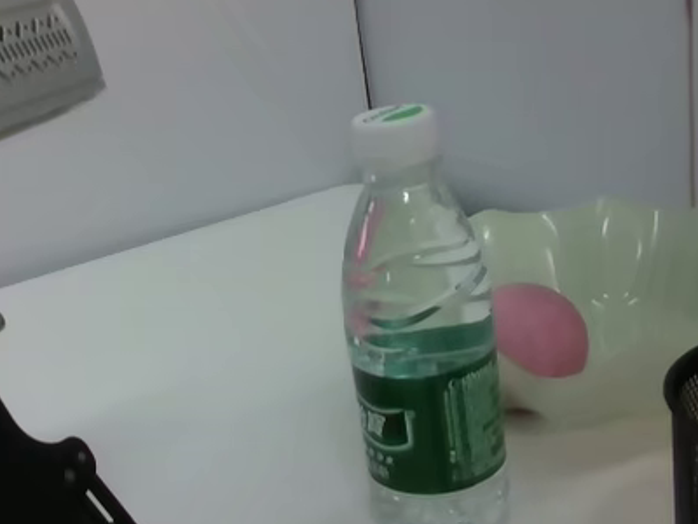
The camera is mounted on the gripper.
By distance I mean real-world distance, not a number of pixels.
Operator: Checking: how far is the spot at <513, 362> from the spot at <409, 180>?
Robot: 13.5 centimetres
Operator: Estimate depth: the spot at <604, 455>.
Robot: 48.7 centimetres
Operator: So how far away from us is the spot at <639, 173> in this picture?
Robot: 67.4 centimetres
